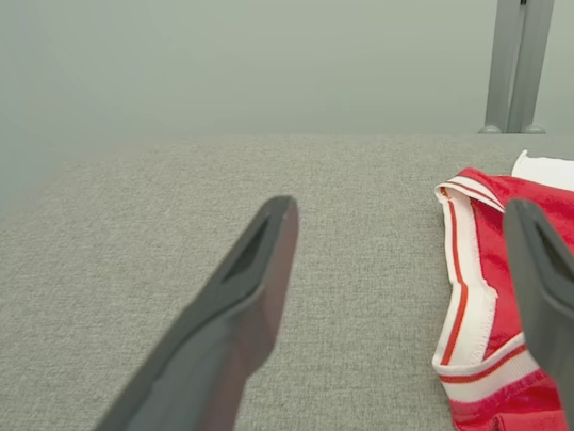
Q: Which is closer: the surface at (273, 49), the surface at (459, 428)?
1: the surface at (273, 49)
2: the surface at (459, 428)
A: 2
Q: From where this photo was taken, how far away is the surface at (470, 411)?
1: 8.7 inches
2: 16.3 inches
A: 1
Q: When you look at this picture and think about how far things are from the camera, which would you say is nearer, the surface at (60, 403) or the surface at (256, 274)?
1: the surface at (256, 274)
2: the surface at (60, 403)
A: 1
Q: Please compare the surface at (275, 275) and the surface at (568, 208) and say which is nearer to the camera.
1: the surface at (275, 275)
2: the surface at (568, 208)
A: 1
Q: Measure the surface at (256, 274) to the surface at (275, 275), straight line.
A: 0.2 inches
Q: Checking: how far is the surface at (470, 411) from the surface at (273, 49)?
1: 41.3 inches
2: 69.8 inches
3: 24.4 inches
4: 14.4 inches
A: 3
Q: Find the distance between the surface at (60, 403) and the surface at (459, 428).
1: 7.4 inches
2: 15.1 inches
3: 10.5 inches
4: 21.6 inches
A: 1
